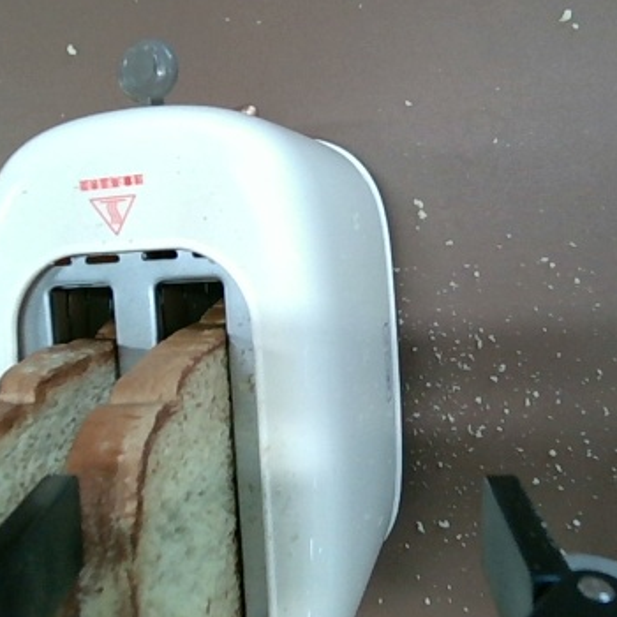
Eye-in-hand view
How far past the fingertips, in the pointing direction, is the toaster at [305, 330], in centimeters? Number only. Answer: 6.2
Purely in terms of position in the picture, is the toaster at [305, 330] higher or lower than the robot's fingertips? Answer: higher
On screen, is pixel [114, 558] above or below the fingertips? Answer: below
